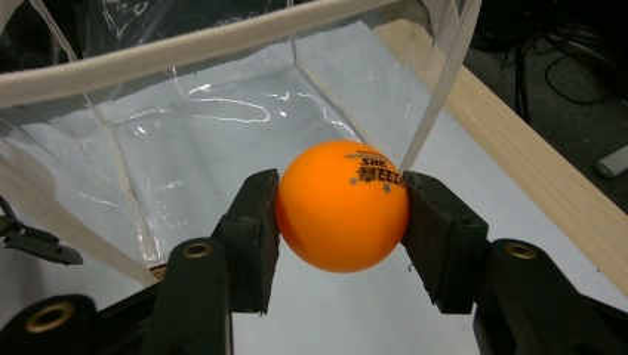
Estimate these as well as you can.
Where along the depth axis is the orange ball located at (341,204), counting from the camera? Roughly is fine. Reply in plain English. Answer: In this image, the depth of the orange ball located at (341,204) is roughly 8 cm.
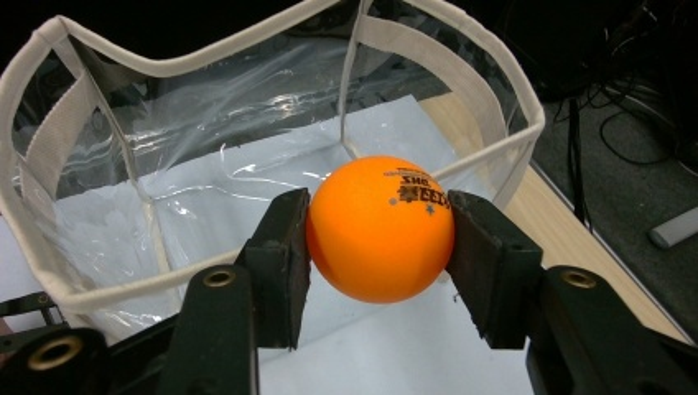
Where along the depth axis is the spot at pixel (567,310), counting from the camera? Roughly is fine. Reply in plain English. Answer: In this image, the depth of the spot at pixel (567,310) is roughly 6 cm.
